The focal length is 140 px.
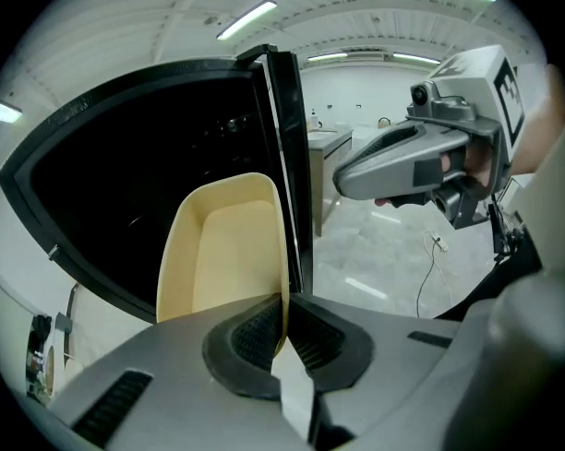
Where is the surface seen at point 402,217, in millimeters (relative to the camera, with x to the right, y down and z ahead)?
(1283, -90, 1226)

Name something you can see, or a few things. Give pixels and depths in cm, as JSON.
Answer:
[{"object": "container", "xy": [222, 249], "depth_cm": 14.9}]

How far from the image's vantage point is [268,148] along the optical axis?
9.55 inches

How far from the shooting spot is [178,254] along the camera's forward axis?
0.133 metres

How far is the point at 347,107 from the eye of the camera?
12.440 ft

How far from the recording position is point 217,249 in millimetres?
149

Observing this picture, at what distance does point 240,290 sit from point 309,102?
244.87 inches

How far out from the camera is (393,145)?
77 mm

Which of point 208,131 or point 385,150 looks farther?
point 208,131

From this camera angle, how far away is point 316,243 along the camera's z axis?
3.888 ft

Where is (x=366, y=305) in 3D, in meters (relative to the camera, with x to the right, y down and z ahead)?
(0.549, 0.523, 0.750)

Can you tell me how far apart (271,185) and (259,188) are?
19 mm

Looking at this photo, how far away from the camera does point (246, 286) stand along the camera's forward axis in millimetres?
133

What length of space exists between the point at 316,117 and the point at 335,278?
4.771 feet

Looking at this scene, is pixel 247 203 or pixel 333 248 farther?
pixel 333 248

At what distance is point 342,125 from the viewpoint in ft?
13.852

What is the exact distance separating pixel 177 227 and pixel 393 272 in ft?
4.112
